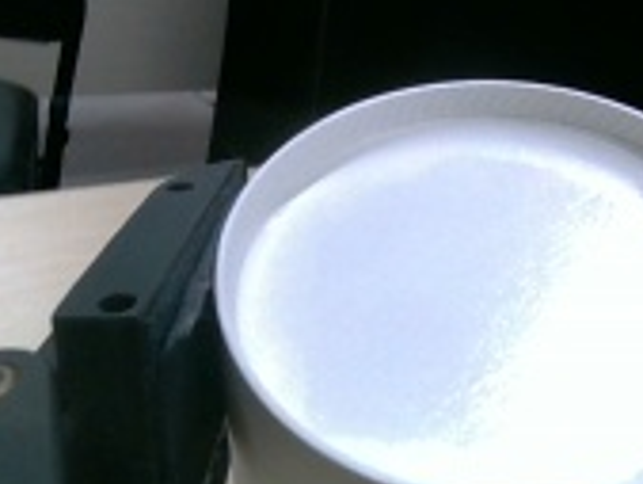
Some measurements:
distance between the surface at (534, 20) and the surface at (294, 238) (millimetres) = 1301
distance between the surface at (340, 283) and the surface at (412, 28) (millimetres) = 1472
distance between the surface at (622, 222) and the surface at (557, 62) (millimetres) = 1264
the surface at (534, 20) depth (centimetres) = 129.0
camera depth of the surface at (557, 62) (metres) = 1.270
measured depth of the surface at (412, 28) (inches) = 58.8
